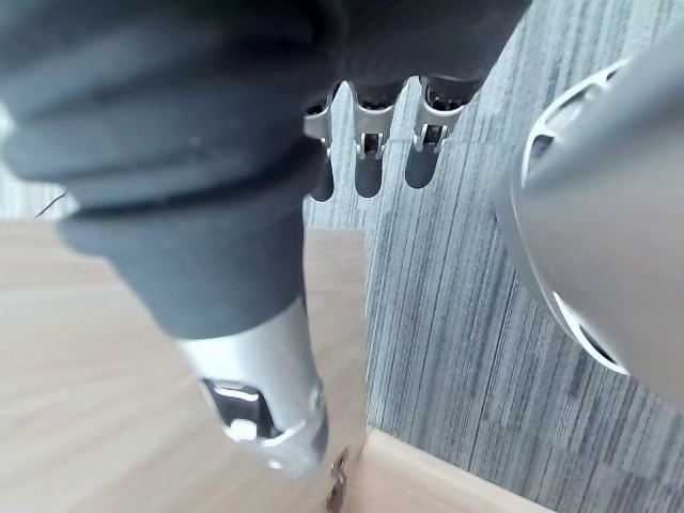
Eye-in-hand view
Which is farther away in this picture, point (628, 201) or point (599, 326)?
point (599, 326)
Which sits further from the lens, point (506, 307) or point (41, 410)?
point (506, 307)
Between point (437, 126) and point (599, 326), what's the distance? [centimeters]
17.9
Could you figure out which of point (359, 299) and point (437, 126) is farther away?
point (359, 299)
